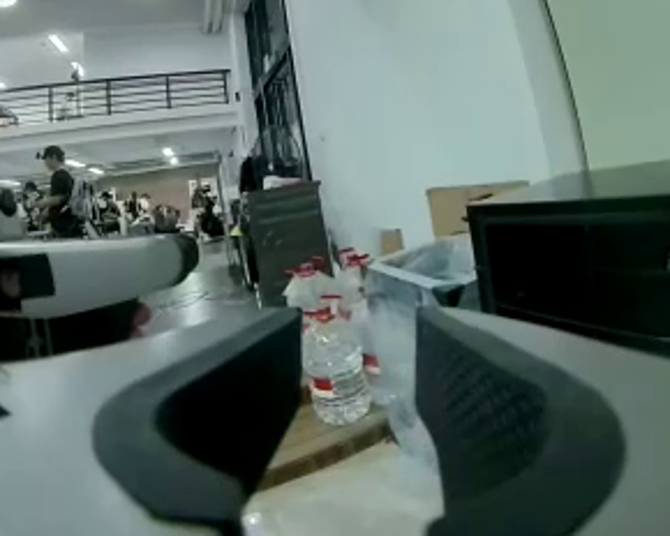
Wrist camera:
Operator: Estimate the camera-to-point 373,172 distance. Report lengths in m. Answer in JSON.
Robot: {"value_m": 2.08}
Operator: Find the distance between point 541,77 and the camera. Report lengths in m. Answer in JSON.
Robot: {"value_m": 0.93}
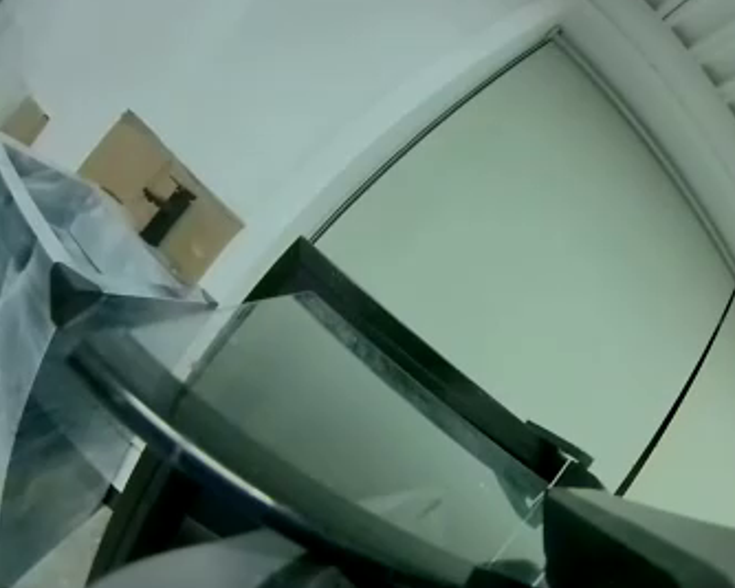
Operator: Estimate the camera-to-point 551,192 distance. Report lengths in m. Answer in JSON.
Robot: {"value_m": 1.16}
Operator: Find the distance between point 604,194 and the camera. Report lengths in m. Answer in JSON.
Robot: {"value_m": 1.16}
